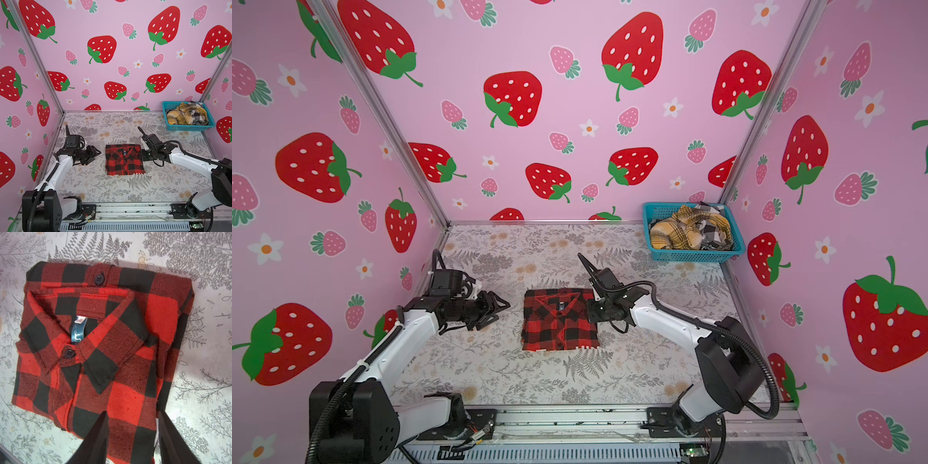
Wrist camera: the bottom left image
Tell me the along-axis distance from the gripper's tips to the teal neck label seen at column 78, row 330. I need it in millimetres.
Around 91 mm
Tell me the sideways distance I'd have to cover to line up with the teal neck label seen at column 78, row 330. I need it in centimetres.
6.6 cm left
